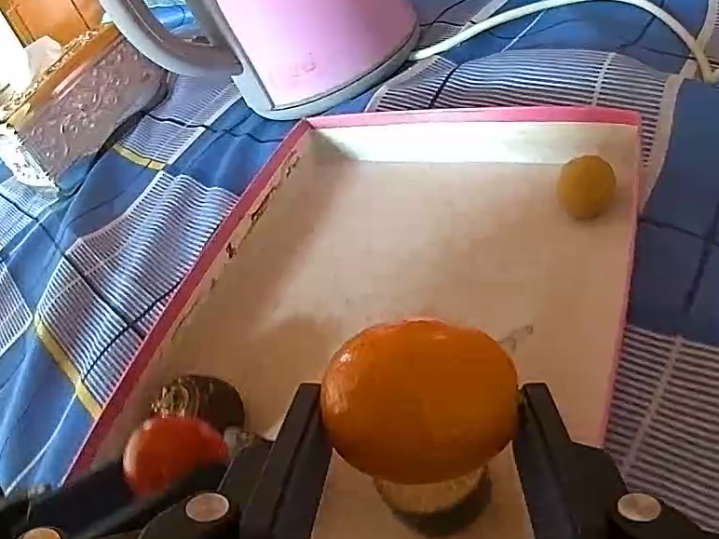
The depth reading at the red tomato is 5.2in.
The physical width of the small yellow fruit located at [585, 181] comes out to 1.0in.
